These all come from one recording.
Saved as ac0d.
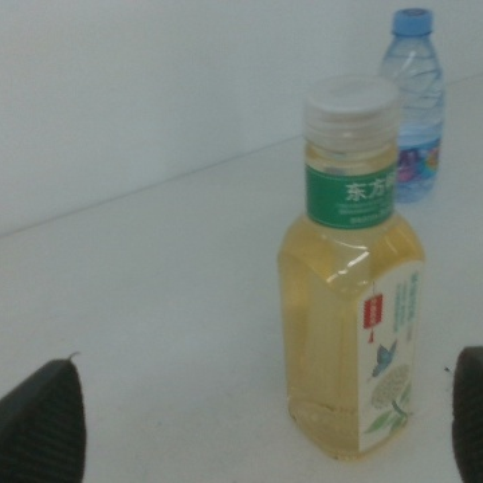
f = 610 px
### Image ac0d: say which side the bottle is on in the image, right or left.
right

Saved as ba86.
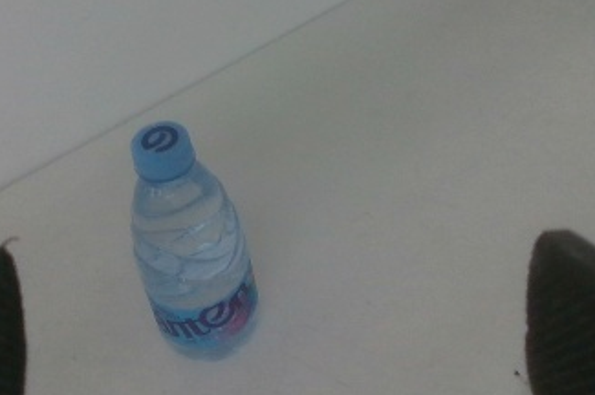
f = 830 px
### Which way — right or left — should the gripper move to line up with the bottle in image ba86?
left

